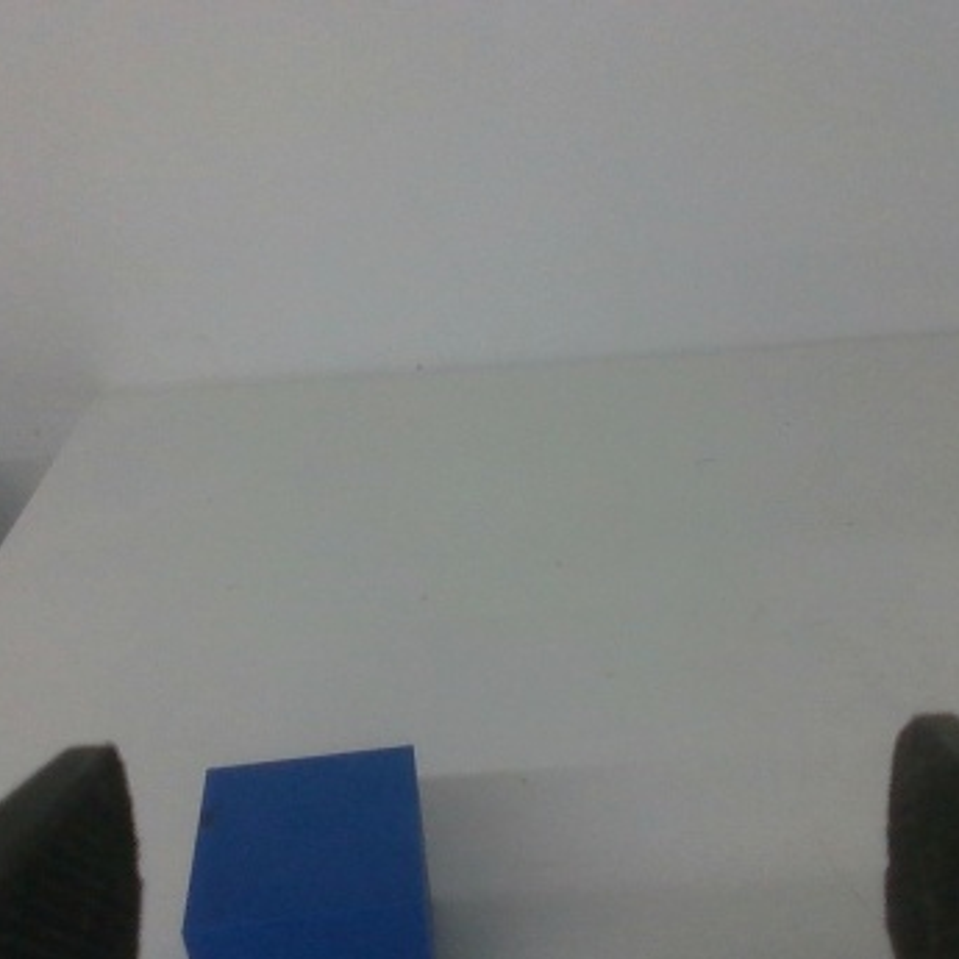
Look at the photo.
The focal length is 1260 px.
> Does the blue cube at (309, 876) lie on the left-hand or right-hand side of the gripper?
left
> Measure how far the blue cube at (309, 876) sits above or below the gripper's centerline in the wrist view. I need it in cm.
down 10.4 cm
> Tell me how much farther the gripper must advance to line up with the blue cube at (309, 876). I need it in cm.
approximately 13.0 cm
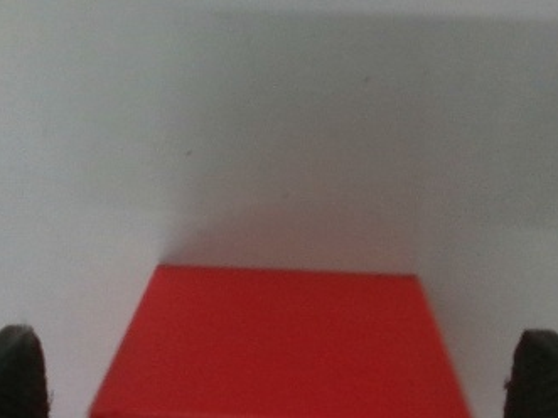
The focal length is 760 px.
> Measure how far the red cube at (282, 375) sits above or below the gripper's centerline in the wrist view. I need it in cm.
up 0.1 cm
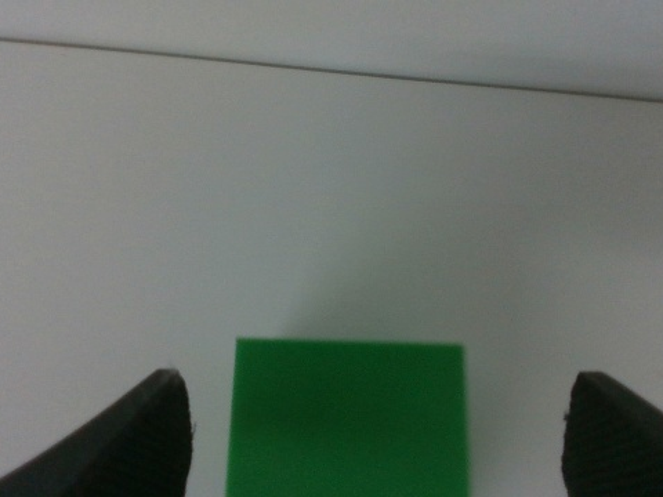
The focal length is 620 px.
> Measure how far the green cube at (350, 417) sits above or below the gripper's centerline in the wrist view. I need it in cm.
down 2.4 cm
